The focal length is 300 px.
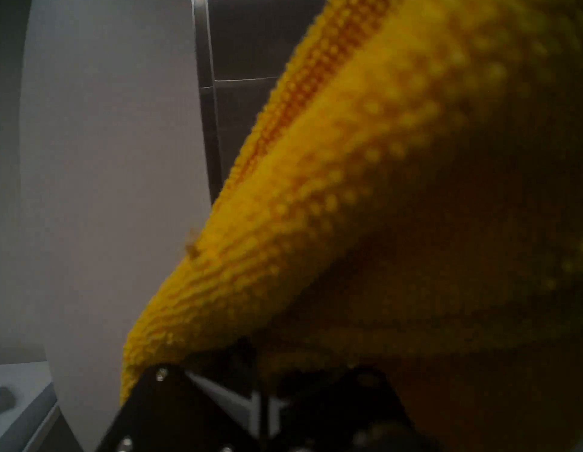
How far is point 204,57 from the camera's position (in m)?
0.396

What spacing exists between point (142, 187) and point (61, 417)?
1.257 feet

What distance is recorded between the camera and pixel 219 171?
0.388 meters

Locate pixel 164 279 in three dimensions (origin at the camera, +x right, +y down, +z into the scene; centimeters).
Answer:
(-18.2, 7.7, 40.1)

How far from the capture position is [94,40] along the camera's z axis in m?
0.384

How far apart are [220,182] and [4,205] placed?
0.591 metres

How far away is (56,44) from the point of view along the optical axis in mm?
371

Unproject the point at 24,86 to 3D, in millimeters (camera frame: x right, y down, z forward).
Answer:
(-409, -222, 360)

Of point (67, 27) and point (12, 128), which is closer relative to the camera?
point (67, 27)

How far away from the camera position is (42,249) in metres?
0.363

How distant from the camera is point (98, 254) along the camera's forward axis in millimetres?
381

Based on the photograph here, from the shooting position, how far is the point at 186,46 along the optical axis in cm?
41.1

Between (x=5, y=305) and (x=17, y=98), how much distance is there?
49.9cm

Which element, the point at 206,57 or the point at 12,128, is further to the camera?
the point at 12,128

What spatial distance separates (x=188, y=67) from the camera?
0.411 m

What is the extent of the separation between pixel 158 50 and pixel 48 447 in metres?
0.632

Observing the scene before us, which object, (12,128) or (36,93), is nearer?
(36,93)
